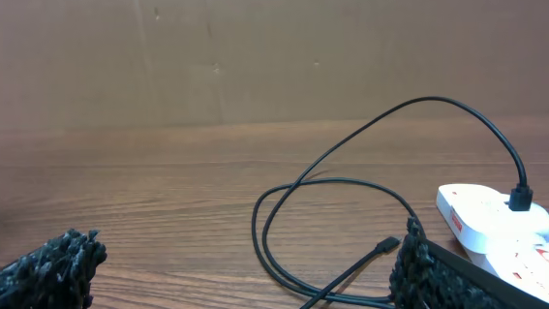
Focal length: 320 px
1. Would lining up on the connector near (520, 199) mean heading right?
Yes.
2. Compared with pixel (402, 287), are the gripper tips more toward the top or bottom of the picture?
Top.
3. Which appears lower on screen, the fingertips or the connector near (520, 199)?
The fingertips.
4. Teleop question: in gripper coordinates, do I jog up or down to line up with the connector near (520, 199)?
Down.
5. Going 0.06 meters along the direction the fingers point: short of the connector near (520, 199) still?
Yes.
